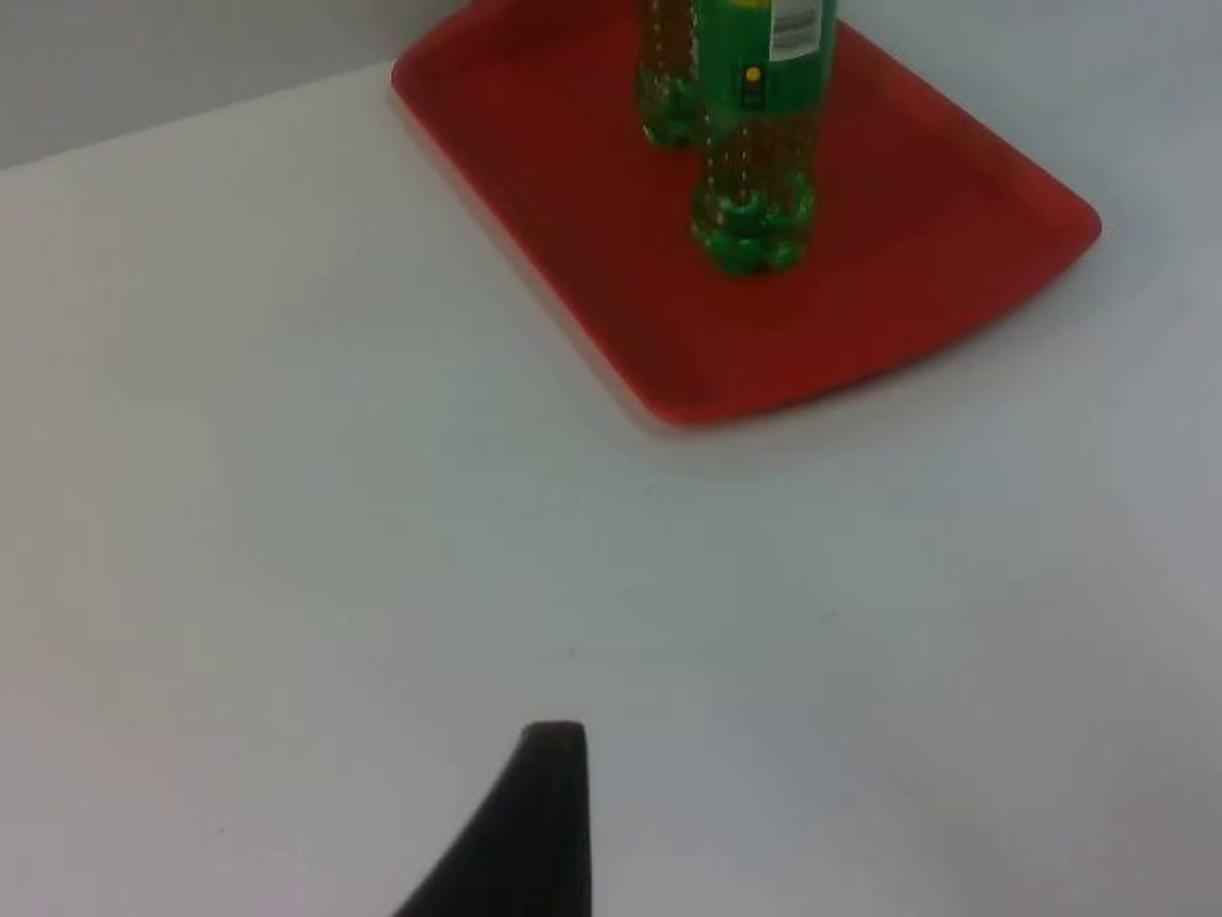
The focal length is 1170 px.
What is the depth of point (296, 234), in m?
0.629
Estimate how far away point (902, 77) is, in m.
0.671
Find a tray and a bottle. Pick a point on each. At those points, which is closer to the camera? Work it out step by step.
Tray: at (944, 230), depth ≈ 60.1 cm
Bottle: at (766, 48), depth ≈ 48.7 cm
Comparison: 48.7 < 60.1
Closer to the camera: bottle
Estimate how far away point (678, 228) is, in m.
0.611
